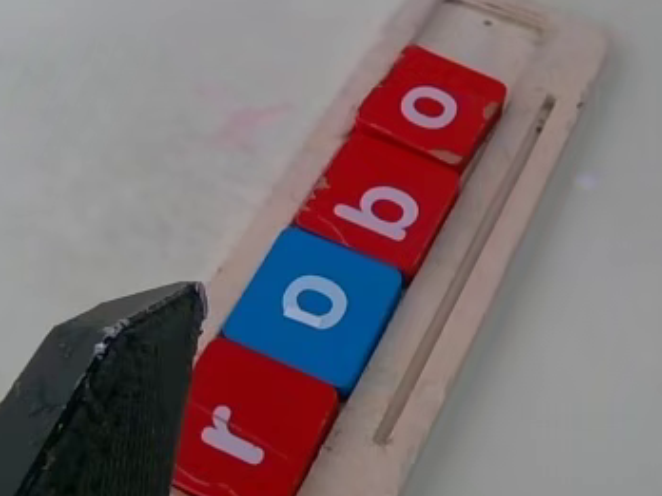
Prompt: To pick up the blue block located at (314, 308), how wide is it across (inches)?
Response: Approximately 1.3 in.

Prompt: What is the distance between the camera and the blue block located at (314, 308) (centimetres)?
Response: Approximately 16.8 cm.

